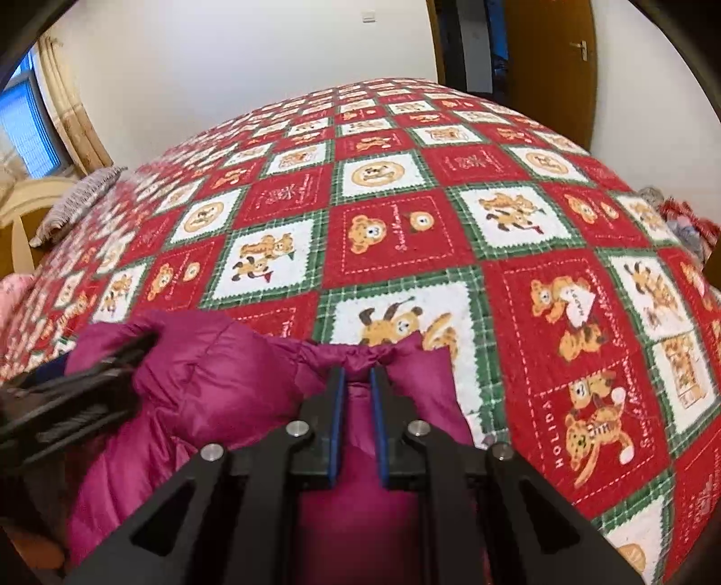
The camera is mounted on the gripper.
depth at the spot at pixel x=390, y=477 (millimeters):
61
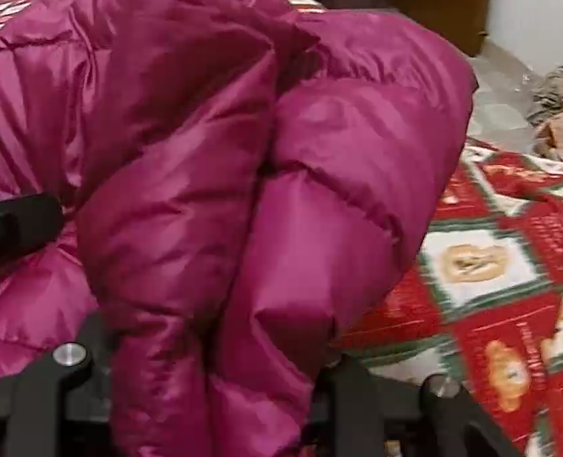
depth at the spot at pixel x=28, y=193 (millimeters):
120
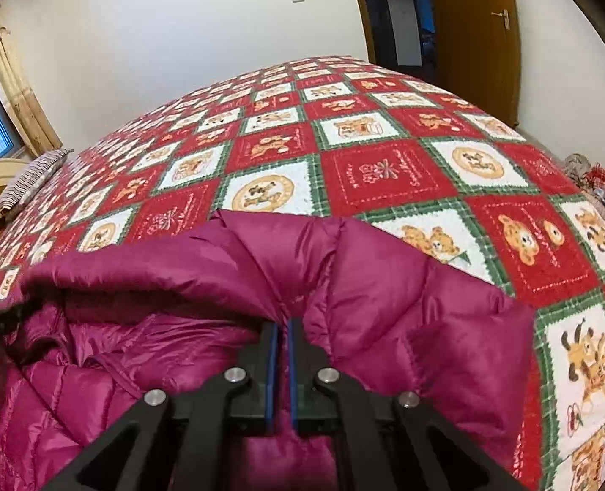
depth at the jacket at x=376, y=292 (millimeters):
103
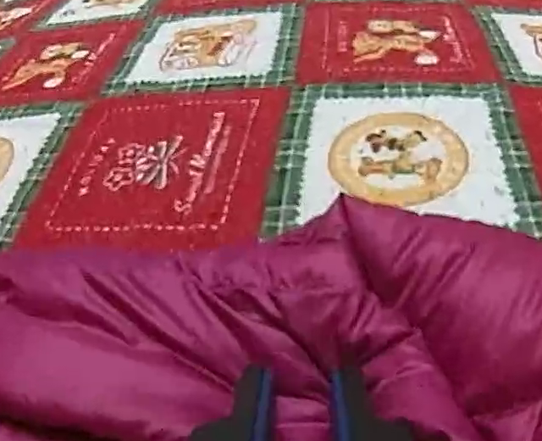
depth at the spot at pixel x=41, y=326 (millimeters):
129
